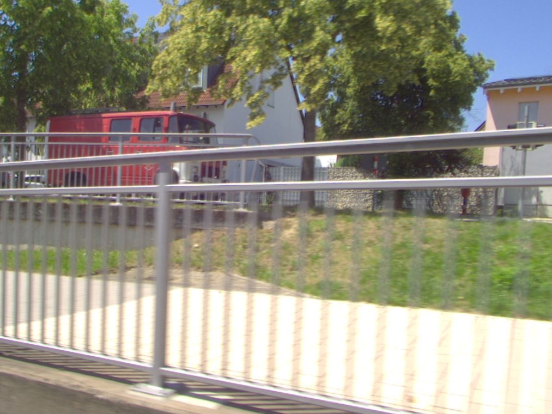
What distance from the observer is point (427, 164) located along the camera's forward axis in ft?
67.0

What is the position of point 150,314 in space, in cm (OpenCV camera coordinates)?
(-125, 103, 519)

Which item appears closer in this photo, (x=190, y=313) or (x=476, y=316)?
(x=190, y=313)

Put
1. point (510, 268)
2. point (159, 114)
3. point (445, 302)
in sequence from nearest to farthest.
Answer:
point (445, 302), point (510, 268), point (159, 114)

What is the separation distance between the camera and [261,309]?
18.6ft

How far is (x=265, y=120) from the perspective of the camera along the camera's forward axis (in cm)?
947

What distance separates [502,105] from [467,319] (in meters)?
27.4

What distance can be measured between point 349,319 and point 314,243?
308 centimetres

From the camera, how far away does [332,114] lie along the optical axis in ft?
70.6

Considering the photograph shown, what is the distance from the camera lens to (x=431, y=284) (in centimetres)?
650

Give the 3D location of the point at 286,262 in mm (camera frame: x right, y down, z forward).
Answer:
(138, 786, 7940)

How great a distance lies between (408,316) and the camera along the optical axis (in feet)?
17.9

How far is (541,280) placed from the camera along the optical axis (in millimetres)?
6517

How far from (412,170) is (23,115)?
1339cm

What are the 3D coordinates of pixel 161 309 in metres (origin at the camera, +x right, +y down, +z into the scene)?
(-1.17, 1.00, 5.31)

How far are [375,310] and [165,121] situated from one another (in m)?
8.40

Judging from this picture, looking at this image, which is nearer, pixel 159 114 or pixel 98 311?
pixel 98 311

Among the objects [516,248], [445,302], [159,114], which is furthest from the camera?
[159,114]

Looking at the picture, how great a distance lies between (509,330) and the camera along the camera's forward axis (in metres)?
4.92

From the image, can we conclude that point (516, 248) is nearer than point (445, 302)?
No

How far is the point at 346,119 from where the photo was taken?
20517mm

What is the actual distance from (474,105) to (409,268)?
14906 mm

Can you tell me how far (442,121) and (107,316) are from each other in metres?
16.6
